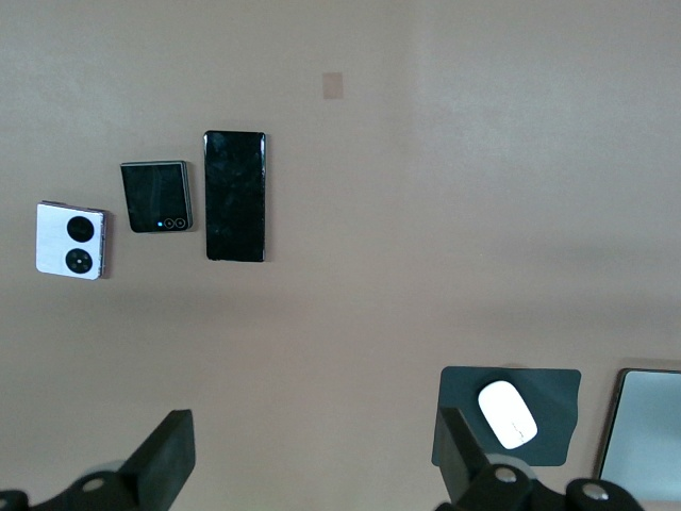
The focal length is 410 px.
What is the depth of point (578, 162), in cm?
51.6
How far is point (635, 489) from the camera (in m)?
0.622
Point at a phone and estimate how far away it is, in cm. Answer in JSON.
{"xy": [156, 186], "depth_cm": 49.0}
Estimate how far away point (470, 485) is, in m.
0.102
